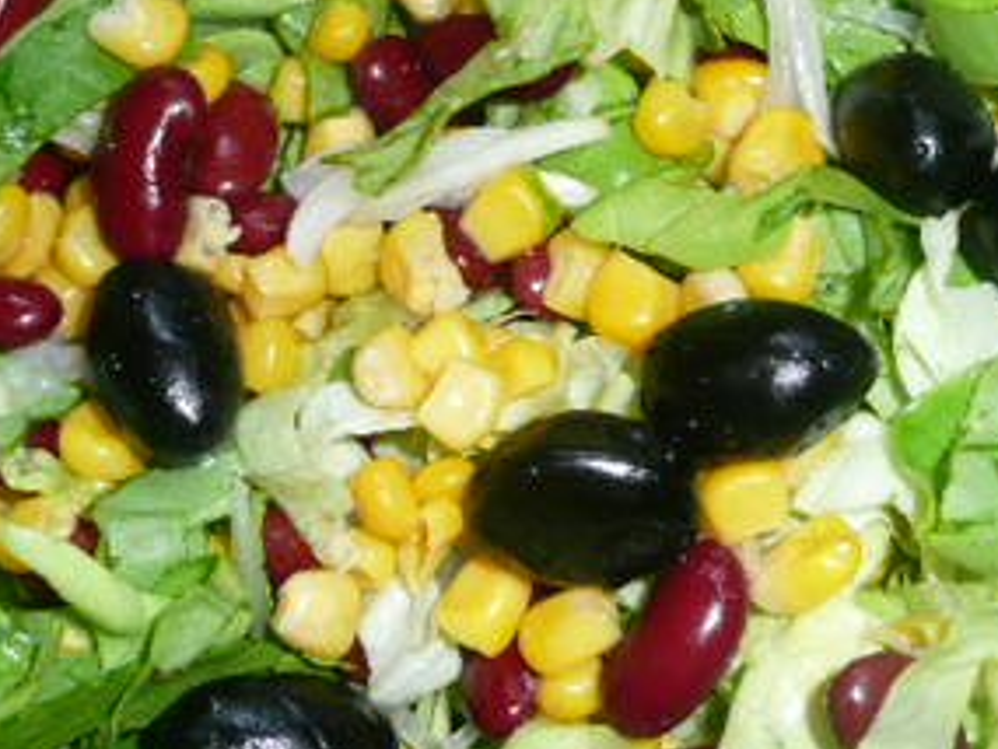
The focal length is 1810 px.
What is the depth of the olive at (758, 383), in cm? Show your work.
Edge pixels: (639, 379), (876, 379)
Real size: about 2.6 cm
Size in pixels = 876 - 639 = 237 px
Distance = focal length * real size / size in pixels = 1810 * 2.6 / 237 = 19.9 cm
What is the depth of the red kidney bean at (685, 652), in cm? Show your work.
Edge pixels: (736, 552), (622, 735)
Real size: about 2.2 cm
Size in pixels = sqrt((736 - 622)^2 + (735 - 552)^2) = 216 px
Distance = focal length * real size / size in pixels = 1810 * 2.2 / 216 = 18.4 cm
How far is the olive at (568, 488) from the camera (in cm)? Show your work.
Edge pixels: (465, 500), (697, 500)
Real size: about 2.4 cm
Size in pixels = 697 - 465 = 232 px
Distance = focal length * real size / size in pixels = 1810 * 2.4 / 232 = 18.7 cm
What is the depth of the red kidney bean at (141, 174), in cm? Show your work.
Edge pixels: (160, 67), (128, 260)
Real size: about 2.1 cm
Size in pixels = sqrt((160 - 128)^2 + (260 - 67)^2) = 196 px
Distance = focal length * real size / size in pixels = 1810 * 2.1 / 196 = 19.4 cm
